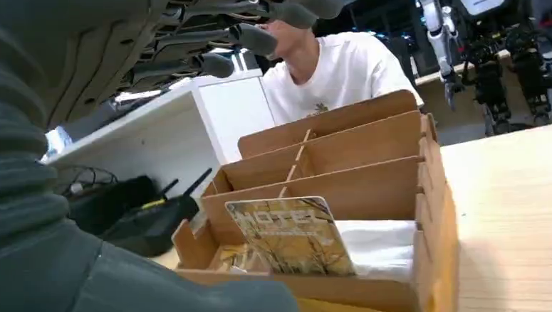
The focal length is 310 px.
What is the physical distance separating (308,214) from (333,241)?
18 mm

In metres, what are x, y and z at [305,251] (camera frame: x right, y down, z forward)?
(0.014, 0.047, 0.153)

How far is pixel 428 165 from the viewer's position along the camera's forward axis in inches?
7.67

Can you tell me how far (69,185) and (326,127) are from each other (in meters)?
1.013

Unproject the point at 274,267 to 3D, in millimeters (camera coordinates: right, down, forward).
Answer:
(-1, 61, 169)

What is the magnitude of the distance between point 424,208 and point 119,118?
615 mm

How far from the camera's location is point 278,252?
160 millimetres

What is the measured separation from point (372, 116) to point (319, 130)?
0.052m

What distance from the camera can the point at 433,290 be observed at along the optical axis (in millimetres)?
156

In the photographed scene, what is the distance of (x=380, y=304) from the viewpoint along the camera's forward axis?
0.480ft

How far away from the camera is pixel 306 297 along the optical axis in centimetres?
16.6

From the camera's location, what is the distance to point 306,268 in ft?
0.523

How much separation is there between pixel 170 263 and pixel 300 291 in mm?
338

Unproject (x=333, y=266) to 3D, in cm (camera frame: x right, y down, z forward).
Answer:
(2.8, 5.4, 15.1)

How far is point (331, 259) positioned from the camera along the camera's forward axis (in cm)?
14.9

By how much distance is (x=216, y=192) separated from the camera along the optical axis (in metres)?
0.314

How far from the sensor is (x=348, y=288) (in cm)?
15.1

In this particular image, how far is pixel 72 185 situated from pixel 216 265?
3.061ft
